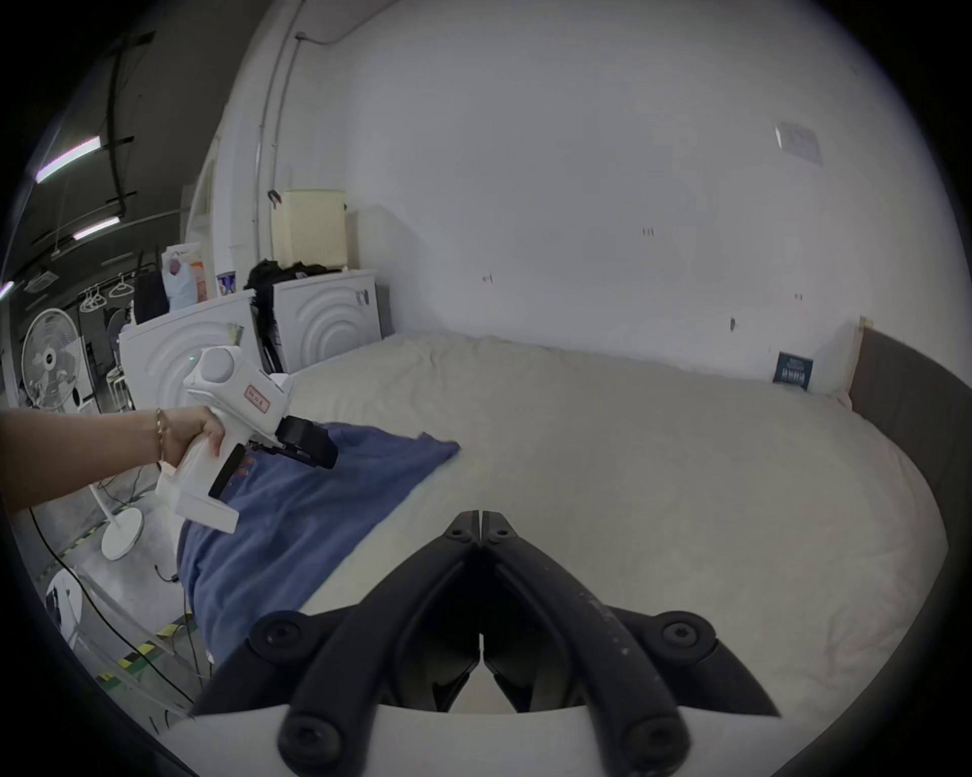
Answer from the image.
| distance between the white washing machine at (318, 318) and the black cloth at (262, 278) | 0.38 m |
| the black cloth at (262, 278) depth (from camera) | 1.01 m |
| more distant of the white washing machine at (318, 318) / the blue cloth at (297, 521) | the white washing machine |
